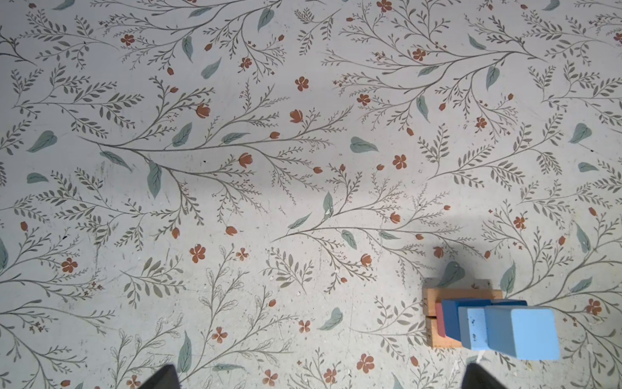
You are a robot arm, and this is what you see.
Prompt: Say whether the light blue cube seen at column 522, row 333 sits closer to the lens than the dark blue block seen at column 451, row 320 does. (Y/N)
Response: Y

